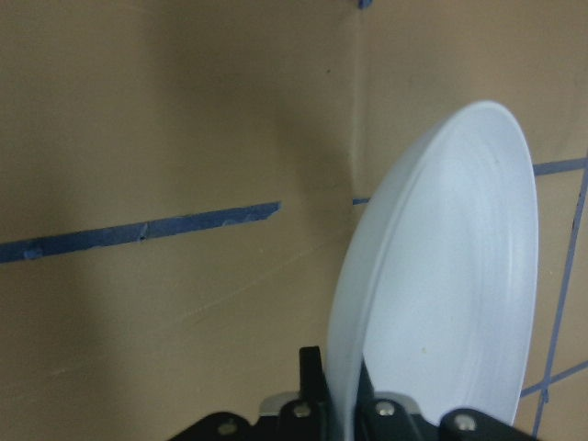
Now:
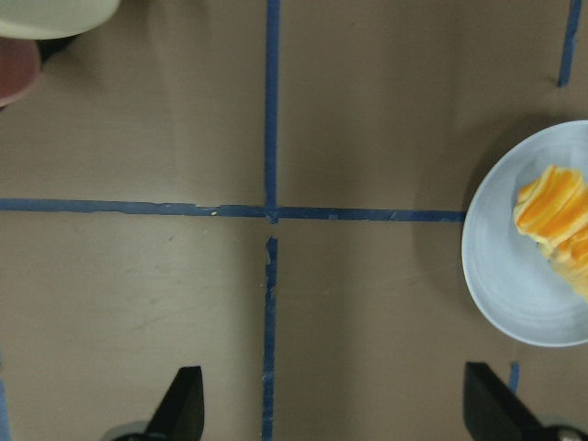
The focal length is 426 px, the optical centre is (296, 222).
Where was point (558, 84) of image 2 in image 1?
[357, 5]
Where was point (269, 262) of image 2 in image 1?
out of view
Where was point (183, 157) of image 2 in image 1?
out of view
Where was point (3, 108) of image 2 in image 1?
out of view
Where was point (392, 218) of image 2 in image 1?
[144, 235]
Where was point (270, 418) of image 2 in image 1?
out of view
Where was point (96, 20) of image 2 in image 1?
out of view
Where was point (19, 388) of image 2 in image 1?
out of view
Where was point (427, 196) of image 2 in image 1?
[194, 192]
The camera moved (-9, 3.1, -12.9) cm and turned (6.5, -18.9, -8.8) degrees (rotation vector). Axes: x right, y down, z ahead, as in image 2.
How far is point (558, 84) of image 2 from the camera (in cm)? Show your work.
In image 1: (357, 5)
Lens distortion: small
With the camera's turn undone = (357, 5) rotated by (-6.5, 18.9, 8.8) degrees = (538, 65)
Parallax in x = 538 - 558 = -20 px
Pixels from centre = 538 - 296 = 242 px
Depth = (focal length · move right - pixels from centre · move ahead) / parallax = (426 · (-9) - 242 · (-12.9)) / (-20) = (-3834 - (-3121.8)) / (-20) = -712.2 / (-20) = 35.6 cm
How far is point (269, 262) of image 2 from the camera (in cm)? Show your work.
In image 1: out of view, so can't triangulate
Estimated depth ≈ 37.3 cm
